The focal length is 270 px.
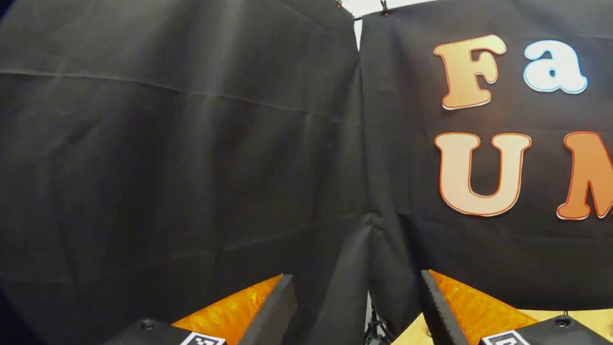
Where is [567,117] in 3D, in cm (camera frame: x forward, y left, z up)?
(50.1, -79.7, 18.6)

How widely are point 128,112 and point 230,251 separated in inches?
15.22

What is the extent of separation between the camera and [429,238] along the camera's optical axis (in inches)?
35.88

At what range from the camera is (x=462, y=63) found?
0.779 meters

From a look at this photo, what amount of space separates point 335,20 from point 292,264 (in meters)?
1.084

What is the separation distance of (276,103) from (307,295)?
66.5 cm

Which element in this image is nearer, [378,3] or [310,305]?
[310,305]

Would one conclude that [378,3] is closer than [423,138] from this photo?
No

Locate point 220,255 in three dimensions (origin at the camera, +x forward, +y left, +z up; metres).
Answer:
(0.538, 0.194, -0.205)

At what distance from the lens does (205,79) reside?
508 mm

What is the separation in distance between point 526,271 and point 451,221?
36.7cm

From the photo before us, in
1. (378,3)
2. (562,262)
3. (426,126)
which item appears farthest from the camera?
(378,3)

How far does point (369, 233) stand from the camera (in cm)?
105.4

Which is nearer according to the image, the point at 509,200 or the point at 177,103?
the point at 177,103

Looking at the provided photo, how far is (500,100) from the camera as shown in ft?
2.252

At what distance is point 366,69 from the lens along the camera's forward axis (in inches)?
42.87

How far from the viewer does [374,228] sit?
1.062 meters

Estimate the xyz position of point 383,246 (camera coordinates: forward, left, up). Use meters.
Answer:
(1.042, -0.315, -0.362)

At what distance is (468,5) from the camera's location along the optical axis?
0.723m

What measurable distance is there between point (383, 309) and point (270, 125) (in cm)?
108.0

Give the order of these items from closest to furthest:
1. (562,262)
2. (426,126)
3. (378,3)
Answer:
(562,262) → (426,126) → (378,3)

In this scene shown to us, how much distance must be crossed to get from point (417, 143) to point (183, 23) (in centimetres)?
89.9

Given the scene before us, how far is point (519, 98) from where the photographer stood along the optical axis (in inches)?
24.83
